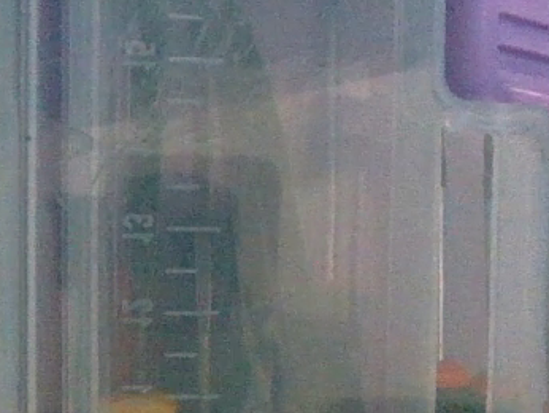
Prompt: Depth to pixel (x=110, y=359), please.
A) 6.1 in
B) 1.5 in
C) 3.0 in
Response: C

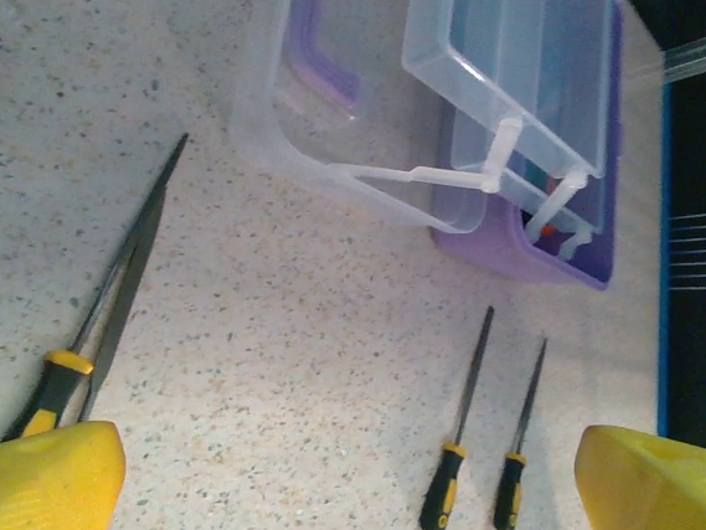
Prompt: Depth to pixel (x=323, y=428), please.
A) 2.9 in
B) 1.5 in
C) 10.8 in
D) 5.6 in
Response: C

